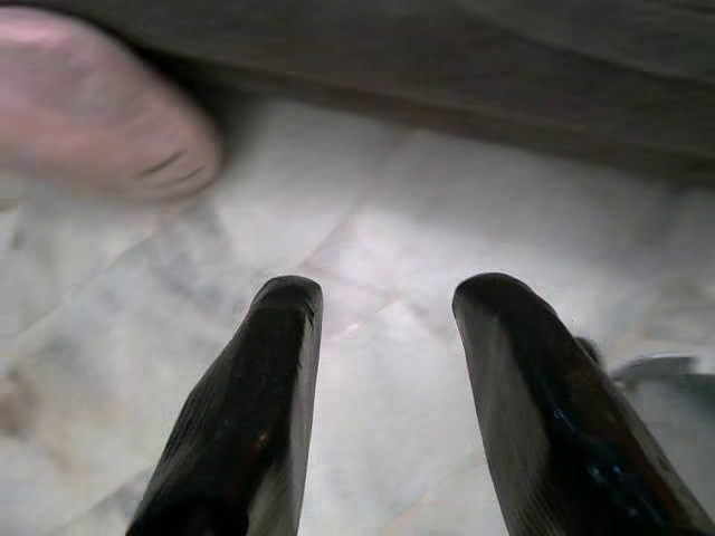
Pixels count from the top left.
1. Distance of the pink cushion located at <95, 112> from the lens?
I'd estimate 46.1 centimetres.
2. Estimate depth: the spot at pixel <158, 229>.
73.1 centimetres, roughly.
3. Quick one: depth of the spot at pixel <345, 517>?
About 60.2 centimetres.
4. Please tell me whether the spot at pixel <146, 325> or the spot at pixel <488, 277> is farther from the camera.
That's the spot at pixel <146, 325>.
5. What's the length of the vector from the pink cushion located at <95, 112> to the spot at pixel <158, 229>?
It comes to 29.2 centimetres.
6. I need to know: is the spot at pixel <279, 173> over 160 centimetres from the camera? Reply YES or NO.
NO
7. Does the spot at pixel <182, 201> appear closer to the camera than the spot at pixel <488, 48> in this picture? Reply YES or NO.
NO
